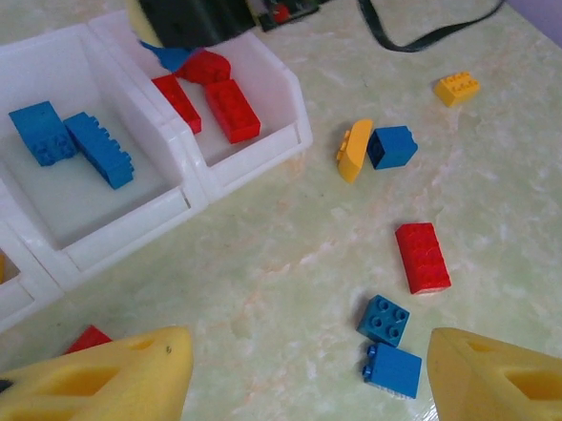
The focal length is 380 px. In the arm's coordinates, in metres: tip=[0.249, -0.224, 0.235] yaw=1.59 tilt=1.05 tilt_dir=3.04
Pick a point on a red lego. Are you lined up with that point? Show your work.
Red lego: at (426, 274)
Spot straight below the gripper: (251, 387)
Gap right in the image ≈ 0.148 m
Gap up in the image ≈ 0.095 m
Image right, in the arm's axes = (cos(yaw), sin(yaw)) = (cos(1.59), sin(1.59)) = (-0.019, 1.000)
Image up, in the arm's axes = (-sin(yaw), cos(yaw)) = (-1.000, -0.019)
Move = gap right * image right + gap up * image up = 0.148 * (-0.019, 1.000) + 0.095 * (-1.000, -0.019) = (-0.098, 0.146) m
Goal = tip + move = (0.249, -0.224) + (-0.098, 0.146) = (0.151, -0.078) m
Distance to move = sqrt((-0.098)^2 + 0.146^2) = 0.176 m
Lined up (within 0.02 m)? 0.176 >= 0.02, so no
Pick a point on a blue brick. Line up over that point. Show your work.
Blue brick: at (383, 324)
Spot straight below the gripper: (251, 387)
Gap right in the image ≈ 0.102 m
Gap up in the image ≈ 0.048 m
Image right, in the arm's axes = (cos(yaw), sin(yaw)) = (cos(1.59), sin(1.59)) = (-0.019, 1.000)
Image up, in the arm's axes = (-sin(yaw), cos(yaw)) = (-1.000, -0.019)
Move = gap right * image right + gap up * image up = 0.102 * (-0.019, 1.000) + 0.048 * (-1.000, -0.019) = (-0.050, 0.101) m
Goal = tip + move = (0.249, -0.224) + (-0.050, 0.101) = (0.199, -0.123) m
Distance to move = sqrt((-0.050)^2 + 0.101^2) = 0.113 m
Already lined up (within 0.02 m)? 0.113 >= 0.02, so no
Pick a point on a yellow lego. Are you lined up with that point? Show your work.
Yellow lego: at (454, 90)
Spot straight below the gripper: (251, 387)
Gap right in the image ≈ 0.220 m
Gap up in the image ≈ 0.337 m
Image right, in the arm's axes = (cos(yaw), sin(yaw)) = (cos(1.59), sin(1.59)) = (-0.019, 1.000)
Image up, in the arm's axes = (-sin(yaw), cos(yaw)) = (-1.000, -0.019)
Move = gap right * image right + gap up * image up = 0.220 * (-0.019, 1.000) + 0.337 * (-1.000, -0.019) = (-0.341, 0.214) m
Goal = tip + move = (0.249, -0.224) + (-0.341, 0.214) = (-0.092, -0.010) m
Distance to move = sqrt((-0.341)^2 + 0.214^2) = 0.403 m
Lined up (within 0.02 m)? 0.403 >= 0.02, so no
